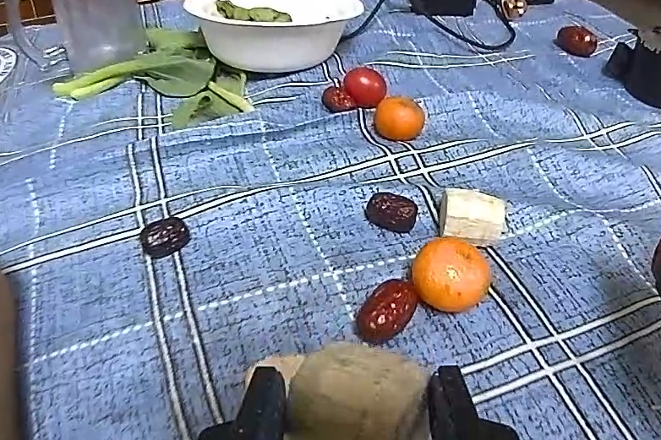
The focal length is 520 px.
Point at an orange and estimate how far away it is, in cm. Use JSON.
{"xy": [451, 276], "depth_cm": 22.3}
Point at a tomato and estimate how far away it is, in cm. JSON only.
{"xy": [362, 82], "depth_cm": 36.1}
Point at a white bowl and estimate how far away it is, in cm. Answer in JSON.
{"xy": [277, 48], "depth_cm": 37.7}
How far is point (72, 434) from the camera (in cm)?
18.5
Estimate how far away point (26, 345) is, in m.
0.216
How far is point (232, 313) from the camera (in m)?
0.235
